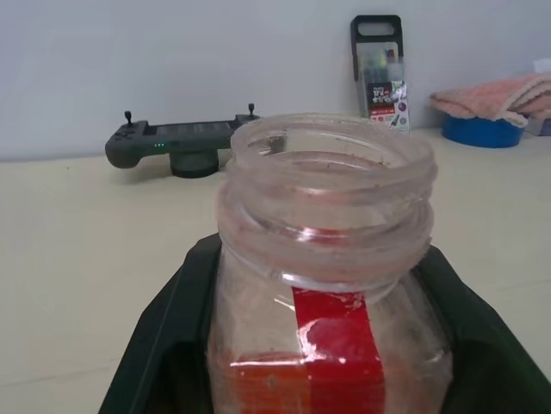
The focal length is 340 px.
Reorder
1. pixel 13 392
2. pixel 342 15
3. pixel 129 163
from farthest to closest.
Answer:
pixel 342 15 → pixel 129 163 → pixel 13 392

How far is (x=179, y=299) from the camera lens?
0.211 ft

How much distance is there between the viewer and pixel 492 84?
546 millimetres

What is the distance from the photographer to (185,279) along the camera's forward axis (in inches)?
2.71

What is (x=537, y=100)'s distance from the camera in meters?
0.526

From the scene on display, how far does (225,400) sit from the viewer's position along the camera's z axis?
0.064 m

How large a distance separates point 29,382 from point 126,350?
0.191 m

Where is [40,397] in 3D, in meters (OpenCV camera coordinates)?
(-0.130, 0.103, 0.186)

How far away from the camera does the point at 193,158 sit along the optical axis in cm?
44.1

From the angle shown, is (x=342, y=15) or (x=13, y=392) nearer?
(x=13, y=392)

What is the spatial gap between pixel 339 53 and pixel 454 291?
1.844 feet

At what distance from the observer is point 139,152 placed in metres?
0.416

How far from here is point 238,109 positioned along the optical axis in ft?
1.799

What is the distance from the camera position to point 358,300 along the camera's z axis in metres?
0.066

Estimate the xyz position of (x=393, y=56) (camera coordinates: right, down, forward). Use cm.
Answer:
(18.9, -24.5, 54.4)

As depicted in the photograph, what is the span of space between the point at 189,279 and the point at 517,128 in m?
0.609

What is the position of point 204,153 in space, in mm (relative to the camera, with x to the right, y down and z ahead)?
(-92, -71, 442)

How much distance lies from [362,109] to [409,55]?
0.452 feet

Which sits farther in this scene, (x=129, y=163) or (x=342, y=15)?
(x=342, y=15)

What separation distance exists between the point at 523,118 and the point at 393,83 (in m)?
0.194

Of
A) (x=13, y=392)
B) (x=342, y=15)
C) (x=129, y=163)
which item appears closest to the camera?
(x=13, y=392)

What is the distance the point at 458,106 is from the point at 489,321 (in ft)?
1.907
